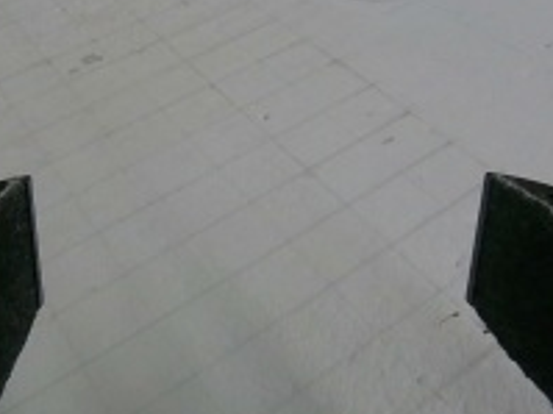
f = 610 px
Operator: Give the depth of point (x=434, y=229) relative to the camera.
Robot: 7.7in
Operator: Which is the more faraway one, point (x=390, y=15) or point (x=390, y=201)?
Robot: Point (x=390, y=15)
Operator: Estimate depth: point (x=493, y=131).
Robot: 8.8in
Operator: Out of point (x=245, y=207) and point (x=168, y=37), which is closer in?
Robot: Point (x=245, y=207)
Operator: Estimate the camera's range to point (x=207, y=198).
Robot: 7.9in
